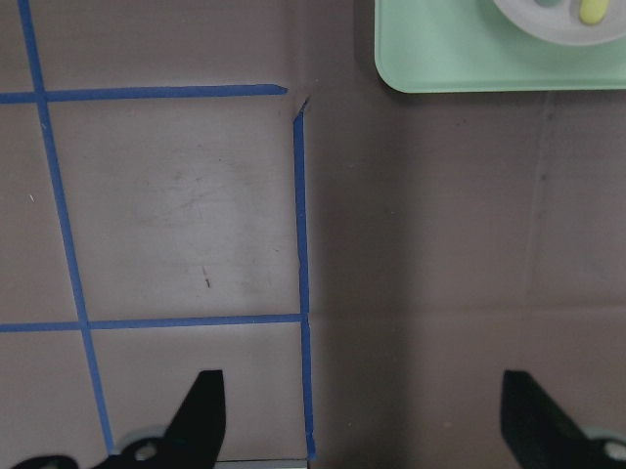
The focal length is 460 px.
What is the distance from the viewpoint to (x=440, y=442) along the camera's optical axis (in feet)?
1.84

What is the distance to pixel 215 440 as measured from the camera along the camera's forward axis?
122mm

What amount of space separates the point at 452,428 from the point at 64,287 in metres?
0.47

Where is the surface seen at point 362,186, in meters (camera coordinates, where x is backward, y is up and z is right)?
(-0.462, 0.049, 0.041)

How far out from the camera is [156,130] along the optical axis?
0.44 meters

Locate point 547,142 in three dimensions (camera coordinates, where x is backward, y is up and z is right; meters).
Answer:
(-0.453, 0.092, 0.224)

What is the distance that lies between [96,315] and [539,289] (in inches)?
19.11

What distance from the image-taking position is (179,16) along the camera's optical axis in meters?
0.41

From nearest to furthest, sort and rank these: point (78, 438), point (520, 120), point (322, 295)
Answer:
point (520, 120), point (322, 295), point (78, 438)

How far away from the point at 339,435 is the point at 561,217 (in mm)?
356

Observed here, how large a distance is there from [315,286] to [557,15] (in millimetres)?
349

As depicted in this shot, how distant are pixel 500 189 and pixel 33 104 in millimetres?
462

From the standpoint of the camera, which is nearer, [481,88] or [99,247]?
[481,88]

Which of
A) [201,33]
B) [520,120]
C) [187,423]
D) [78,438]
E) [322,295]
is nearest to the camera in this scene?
[187,423]

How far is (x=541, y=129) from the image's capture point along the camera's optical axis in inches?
17.69

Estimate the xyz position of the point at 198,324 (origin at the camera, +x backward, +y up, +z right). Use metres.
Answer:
(-0.504, -0.100, -0.136)

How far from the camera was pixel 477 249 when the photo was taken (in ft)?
1.59

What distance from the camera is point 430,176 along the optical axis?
1.512ft

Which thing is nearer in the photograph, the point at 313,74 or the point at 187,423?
the point at 187,423

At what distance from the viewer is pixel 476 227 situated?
47.8cm

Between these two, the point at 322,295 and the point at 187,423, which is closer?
the point at 187,423

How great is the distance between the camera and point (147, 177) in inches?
17.83

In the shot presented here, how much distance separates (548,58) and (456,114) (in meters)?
0.10
